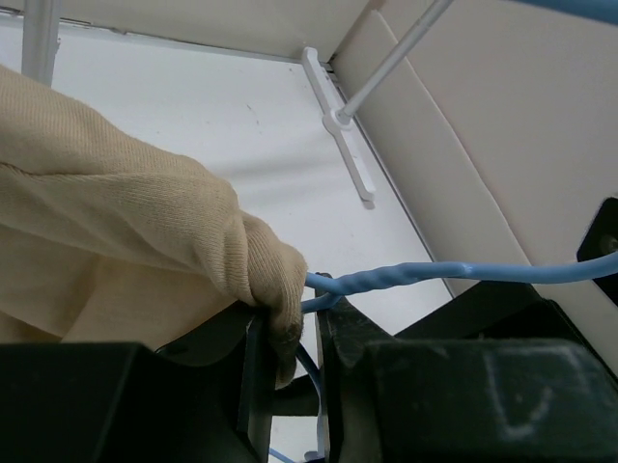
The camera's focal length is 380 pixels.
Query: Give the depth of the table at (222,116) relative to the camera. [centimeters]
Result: 60.5 cm or so.
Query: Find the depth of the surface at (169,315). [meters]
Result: The depth is 0.136 m.
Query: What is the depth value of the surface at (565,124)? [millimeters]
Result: It's about 606 mm away.
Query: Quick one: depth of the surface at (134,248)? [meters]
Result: 0.120 m from the camera.
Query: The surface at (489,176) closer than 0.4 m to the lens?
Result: Nope
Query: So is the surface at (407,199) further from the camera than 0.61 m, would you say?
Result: Yep
